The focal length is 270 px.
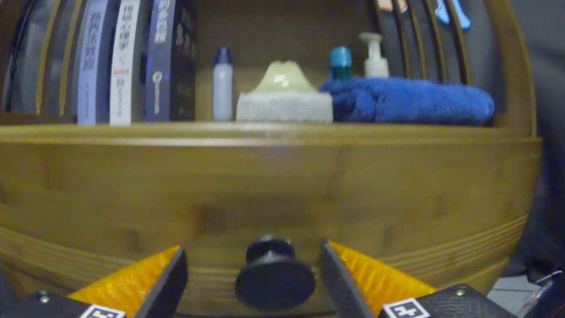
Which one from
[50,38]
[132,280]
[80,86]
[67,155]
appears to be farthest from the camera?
[80,86]

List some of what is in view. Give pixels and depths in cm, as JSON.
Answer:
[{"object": "countertop", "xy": [246, 131], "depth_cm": 14.6}, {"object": "pump bottle", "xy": [374, 56], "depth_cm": 43.1}, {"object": "folded blue towel", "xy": [410, 100], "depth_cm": 21.9}, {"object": "small white bottle", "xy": [223, 86], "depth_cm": 38.9}, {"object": "round dark knob", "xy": [274, 278], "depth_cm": 11.0}]

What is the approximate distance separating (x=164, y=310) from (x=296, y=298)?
2.40 inches

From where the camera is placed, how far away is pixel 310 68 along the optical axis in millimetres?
499

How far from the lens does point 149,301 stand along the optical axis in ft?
0.268

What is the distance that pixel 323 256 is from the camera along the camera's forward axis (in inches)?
5.70

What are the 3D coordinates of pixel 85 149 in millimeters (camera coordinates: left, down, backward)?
(111, -5, -123)

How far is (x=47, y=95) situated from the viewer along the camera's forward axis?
0.227 metres

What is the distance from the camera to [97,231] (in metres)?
0.131

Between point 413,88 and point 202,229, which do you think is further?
point 413,88

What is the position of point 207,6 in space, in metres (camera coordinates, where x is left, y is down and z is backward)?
(0.146, -0.361, -0.453)

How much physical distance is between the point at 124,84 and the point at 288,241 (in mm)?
320

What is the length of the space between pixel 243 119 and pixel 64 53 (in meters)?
0.295

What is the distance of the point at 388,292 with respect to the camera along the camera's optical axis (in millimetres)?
93

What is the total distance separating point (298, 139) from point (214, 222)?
0.069 m

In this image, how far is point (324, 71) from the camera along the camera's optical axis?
0.504m

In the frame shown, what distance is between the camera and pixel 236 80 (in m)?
0.484

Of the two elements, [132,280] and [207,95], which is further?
[207,95]
